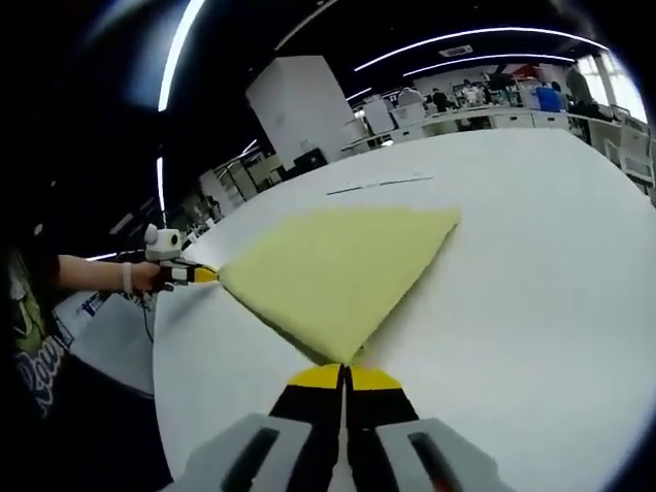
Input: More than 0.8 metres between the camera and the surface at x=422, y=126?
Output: Yes.
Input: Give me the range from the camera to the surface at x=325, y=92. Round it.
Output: About 2.7 metres.
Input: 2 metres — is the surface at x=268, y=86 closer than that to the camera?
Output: No.
